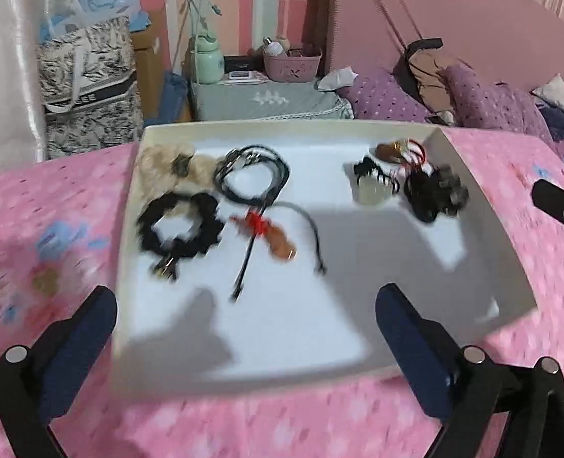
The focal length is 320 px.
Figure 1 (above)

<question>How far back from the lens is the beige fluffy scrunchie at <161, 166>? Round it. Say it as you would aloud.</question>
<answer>ten inches</answer>
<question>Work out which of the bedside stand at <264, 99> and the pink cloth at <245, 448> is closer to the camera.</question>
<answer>the pink cloth</answer>
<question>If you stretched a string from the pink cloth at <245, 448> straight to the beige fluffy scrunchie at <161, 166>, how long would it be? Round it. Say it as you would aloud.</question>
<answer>nine inches</answer>
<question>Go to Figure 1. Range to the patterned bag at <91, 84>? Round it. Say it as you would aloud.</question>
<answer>twenty inches</answer>
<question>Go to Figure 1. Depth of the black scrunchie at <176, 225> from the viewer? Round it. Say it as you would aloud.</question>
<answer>ten inches</answer>
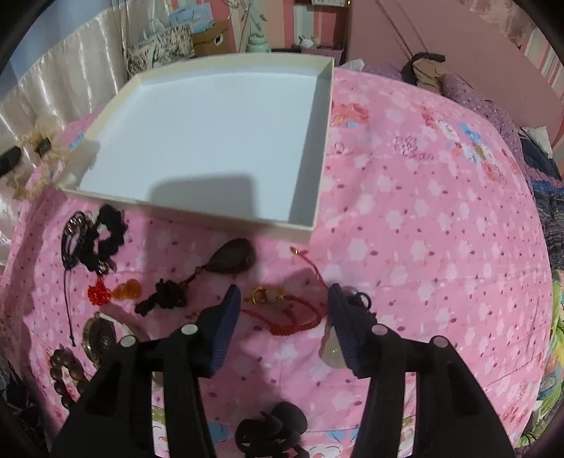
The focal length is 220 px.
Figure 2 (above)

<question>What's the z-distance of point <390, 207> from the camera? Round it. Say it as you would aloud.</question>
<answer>six inches</answer>
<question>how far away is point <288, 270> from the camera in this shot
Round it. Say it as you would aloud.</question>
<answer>six inches</answer>
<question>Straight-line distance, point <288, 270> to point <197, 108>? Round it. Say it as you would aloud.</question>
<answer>nine inches</answer>
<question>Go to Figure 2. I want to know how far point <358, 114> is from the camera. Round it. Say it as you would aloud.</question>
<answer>eight inches</answer>
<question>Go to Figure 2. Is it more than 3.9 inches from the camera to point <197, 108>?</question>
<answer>yes</answer>
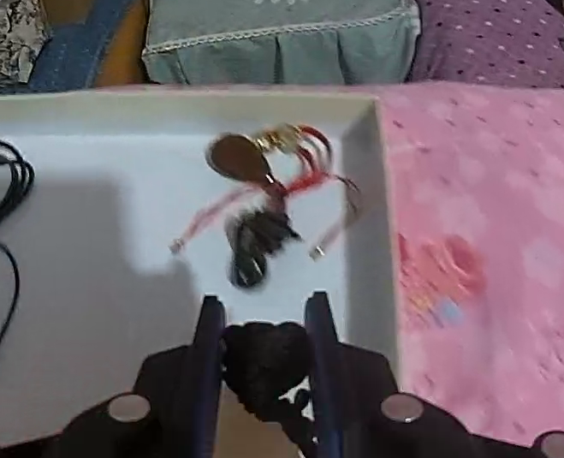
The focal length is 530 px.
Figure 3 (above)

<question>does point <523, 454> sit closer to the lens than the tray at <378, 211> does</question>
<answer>yes</answer>
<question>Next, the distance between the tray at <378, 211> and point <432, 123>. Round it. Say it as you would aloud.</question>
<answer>three inches</answer>
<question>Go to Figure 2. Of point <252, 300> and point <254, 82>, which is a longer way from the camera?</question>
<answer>point <254, 82></answer>
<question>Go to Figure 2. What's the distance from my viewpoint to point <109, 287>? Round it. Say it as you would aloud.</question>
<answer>six inches</answer>
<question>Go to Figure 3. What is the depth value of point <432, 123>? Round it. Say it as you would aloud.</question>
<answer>eleven inches</answer>
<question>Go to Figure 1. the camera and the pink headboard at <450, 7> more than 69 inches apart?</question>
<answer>no</answer>
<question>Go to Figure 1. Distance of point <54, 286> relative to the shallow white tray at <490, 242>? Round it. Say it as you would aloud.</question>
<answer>fifteen inches</answer>
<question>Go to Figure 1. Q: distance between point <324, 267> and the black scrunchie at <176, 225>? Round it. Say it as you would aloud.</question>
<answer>five inches</answer>
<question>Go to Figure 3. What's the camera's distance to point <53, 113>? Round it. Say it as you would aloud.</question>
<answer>eleven inches</answer>
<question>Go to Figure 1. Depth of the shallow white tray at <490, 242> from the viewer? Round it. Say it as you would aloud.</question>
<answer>ten inches</answer>
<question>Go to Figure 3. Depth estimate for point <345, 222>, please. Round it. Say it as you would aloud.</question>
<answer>ten inches</answer>
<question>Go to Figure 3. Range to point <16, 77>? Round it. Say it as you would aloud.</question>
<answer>twenty-seven inches</answer>
